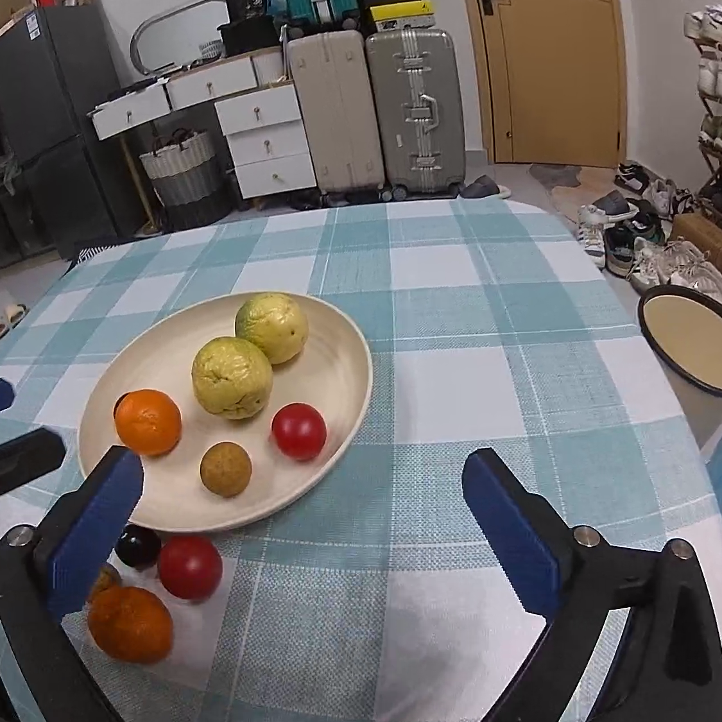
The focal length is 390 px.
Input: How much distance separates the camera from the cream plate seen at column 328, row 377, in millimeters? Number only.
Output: 253
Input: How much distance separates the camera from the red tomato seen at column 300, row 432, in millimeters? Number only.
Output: 196
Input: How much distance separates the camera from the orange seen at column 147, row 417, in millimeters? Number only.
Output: 214
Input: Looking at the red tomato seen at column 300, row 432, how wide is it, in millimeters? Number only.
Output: 30
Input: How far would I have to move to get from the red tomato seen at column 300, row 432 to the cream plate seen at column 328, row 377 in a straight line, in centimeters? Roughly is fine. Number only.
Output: 6
